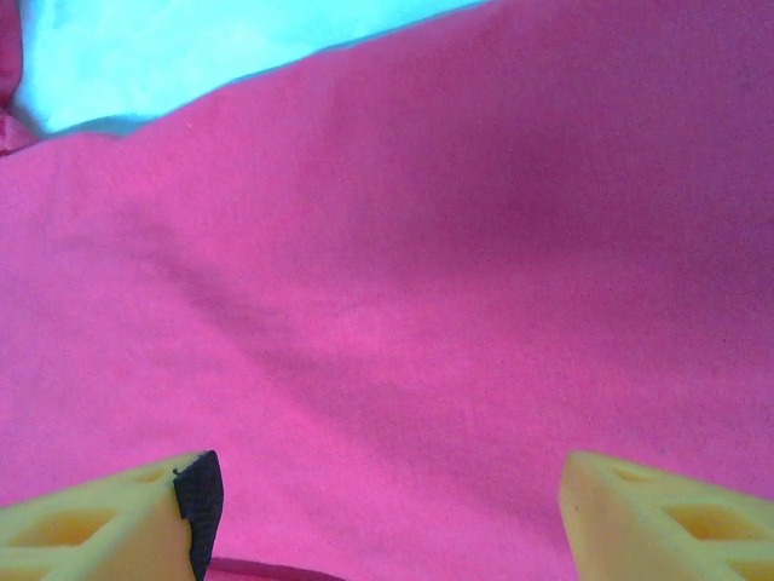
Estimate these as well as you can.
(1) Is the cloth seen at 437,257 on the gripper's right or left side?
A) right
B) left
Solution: A
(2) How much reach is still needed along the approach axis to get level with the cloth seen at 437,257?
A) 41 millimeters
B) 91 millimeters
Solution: B
